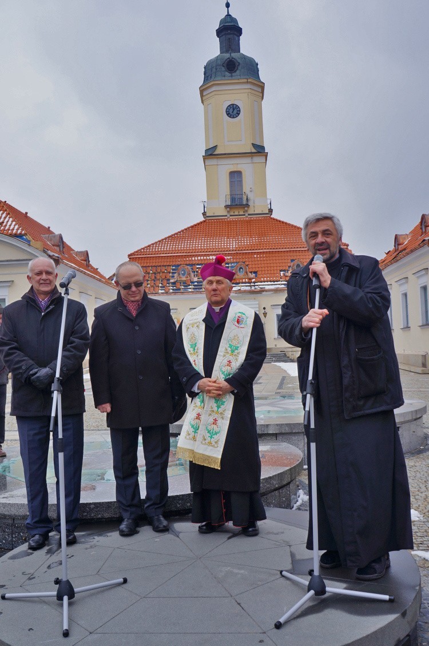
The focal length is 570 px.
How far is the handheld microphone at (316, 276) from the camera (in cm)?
311.7
